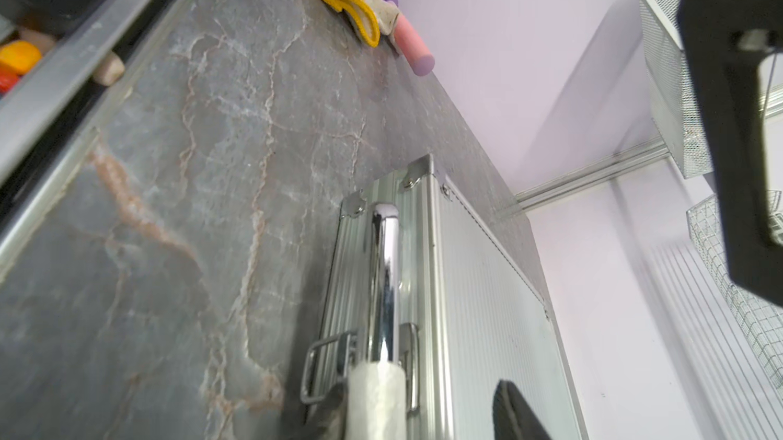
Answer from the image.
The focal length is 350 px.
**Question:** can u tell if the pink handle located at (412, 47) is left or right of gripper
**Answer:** left

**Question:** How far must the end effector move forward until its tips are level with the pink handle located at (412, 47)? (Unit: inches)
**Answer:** 13.1

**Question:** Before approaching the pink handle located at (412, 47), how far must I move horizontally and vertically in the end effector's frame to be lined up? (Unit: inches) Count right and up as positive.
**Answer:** -0.4, 2.5

